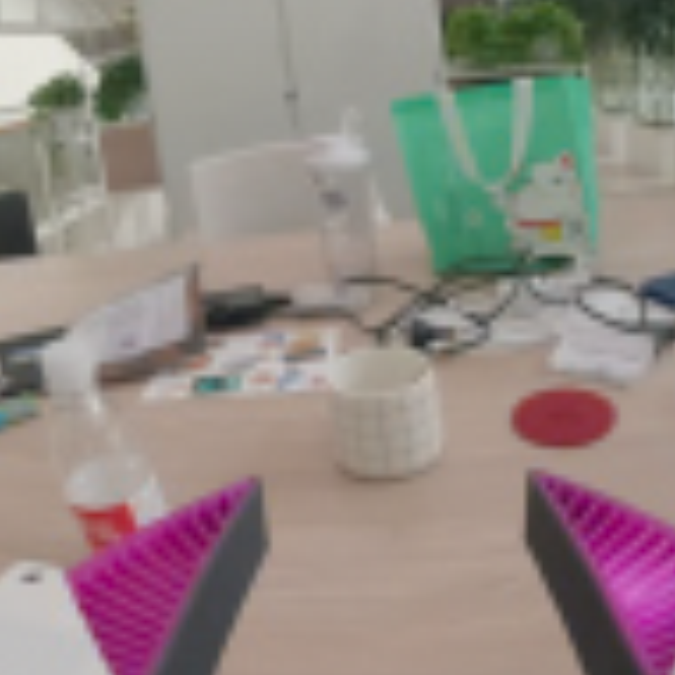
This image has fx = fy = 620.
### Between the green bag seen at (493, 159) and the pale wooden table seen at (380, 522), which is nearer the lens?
The pale wooden table.

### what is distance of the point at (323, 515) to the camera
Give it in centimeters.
Approximately 44.5 centimeters.

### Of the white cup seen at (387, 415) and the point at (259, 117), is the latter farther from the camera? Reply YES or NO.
YES.

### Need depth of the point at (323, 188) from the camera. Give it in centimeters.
Approximately 80.0 centimeters.

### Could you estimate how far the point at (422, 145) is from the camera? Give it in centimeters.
Approximately 79.6 centimeters.

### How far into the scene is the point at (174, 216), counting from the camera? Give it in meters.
Approximately 3.236 meters.

